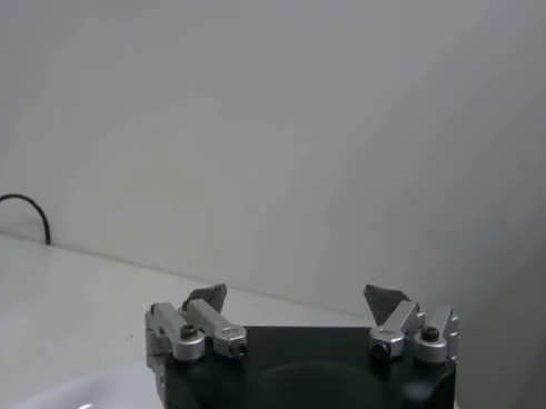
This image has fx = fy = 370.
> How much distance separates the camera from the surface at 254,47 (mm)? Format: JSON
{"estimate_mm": 544}
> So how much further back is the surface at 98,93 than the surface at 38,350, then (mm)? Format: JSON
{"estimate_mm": 217}
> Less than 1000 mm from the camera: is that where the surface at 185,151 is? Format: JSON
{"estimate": true}
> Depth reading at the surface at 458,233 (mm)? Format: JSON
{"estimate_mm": 538}
